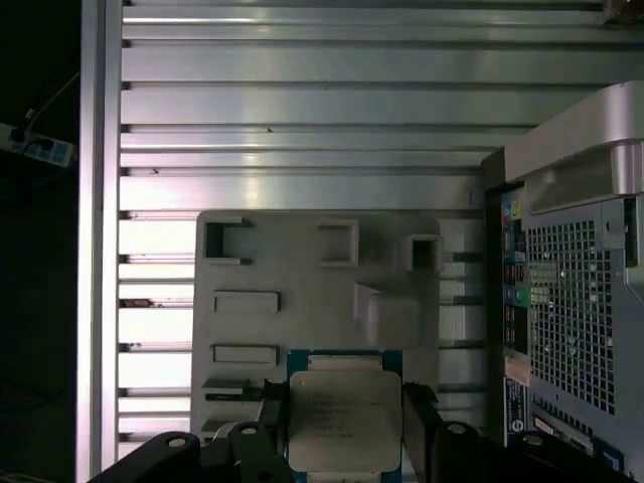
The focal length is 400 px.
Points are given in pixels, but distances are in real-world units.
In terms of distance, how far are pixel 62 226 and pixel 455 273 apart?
47.15 inches

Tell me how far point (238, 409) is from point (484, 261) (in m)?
0.255

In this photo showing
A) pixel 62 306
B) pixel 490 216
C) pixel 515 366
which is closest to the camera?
pixel 515 366

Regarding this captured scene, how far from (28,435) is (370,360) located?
1.423 metres

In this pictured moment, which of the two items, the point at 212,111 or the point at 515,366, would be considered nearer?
the point at 515,366

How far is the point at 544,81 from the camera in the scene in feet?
1.214

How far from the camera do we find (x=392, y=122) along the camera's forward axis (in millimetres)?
367

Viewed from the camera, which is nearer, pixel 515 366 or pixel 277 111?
pixel 515 366

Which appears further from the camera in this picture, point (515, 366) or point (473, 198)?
point (473, 198)

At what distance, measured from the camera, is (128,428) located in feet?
1.163

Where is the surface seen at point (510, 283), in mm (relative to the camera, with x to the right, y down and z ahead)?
(160, 30, 334)

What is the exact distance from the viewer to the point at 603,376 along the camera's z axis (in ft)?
0.747

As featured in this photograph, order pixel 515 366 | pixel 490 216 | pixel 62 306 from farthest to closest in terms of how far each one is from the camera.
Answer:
pixel 62 306 → pixel 490 216 → pixel 515 366

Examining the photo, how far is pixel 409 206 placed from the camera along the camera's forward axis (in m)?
0.364

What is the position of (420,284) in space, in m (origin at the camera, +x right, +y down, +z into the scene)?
(0.089, 0.033, 0.358)

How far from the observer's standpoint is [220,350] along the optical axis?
0.340 m

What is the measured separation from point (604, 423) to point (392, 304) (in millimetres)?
142

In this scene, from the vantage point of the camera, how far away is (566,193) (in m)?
0.259

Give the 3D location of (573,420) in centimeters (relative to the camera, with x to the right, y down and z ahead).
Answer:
(16.5, 11.3, 25.7)

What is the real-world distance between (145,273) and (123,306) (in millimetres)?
37

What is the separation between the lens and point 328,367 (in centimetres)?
15.4

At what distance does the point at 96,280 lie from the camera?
1.173 ft

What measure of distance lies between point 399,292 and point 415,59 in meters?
0.216
